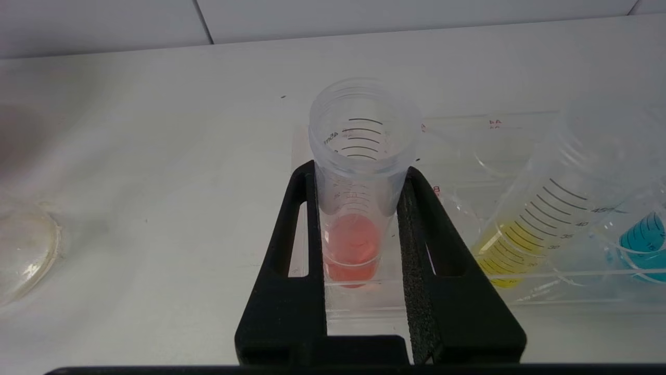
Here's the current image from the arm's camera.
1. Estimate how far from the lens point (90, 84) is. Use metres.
0.31 metres.
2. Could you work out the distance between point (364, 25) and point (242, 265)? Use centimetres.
25 centimetres.
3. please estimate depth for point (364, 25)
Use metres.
0.32 metres.
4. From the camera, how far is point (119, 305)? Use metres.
0.20 metres.
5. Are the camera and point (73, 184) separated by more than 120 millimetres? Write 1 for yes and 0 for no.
1
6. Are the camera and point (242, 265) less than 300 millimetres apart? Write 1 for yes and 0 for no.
1
